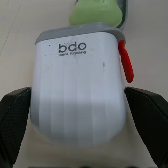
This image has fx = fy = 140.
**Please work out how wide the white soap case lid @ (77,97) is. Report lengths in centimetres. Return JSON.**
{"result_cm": 5.9}

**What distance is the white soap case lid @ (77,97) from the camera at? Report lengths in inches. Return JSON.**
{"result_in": 3.2}

